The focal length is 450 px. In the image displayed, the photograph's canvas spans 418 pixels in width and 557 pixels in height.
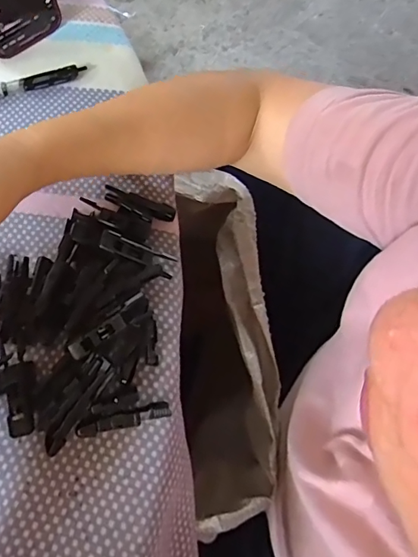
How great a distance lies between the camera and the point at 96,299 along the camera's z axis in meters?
0.293

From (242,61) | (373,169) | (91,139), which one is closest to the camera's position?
(91,139)

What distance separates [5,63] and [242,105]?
0.719ft

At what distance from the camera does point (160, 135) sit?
0.311 metres

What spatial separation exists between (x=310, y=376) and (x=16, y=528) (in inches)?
9.39

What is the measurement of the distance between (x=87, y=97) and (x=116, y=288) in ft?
0.585

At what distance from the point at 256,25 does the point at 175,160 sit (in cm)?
140.1

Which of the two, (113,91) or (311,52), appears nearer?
(113,91)

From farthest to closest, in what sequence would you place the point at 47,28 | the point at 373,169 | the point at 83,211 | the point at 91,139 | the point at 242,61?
the point at 242,61, the point at 47,28, the point at 83,211, the point at 373,169, the point at 91,139

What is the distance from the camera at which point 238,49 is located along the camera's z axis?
1.433m

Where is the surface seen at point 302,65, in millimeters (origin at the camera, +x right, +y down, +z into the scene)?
(322, -720, 1478)

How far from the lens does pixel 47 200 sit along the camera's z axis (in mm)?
327

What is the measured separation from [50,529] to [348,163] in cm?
27.5

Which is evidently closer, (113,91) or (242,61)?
(113,91)

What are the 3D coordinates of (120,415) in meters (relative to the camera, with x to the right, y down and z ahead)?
(-0.054, 0.076, 0.287)

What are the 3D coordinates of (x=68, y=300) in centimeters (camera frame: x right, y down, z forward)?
(-8.6, 1.2, 27.8)

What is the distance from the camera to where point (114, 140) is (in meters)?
0.280

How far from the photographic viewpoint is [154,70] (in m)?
1.371

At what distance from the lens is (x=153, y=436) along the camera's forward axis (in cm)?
29.9

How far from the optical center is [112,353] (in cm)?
30.5

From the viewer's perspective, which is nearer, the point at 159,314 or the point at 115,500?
the point at 115,500

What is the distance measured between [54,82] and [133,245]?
6.83 inches

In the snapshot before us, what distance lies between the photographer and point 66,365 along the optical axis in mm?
287
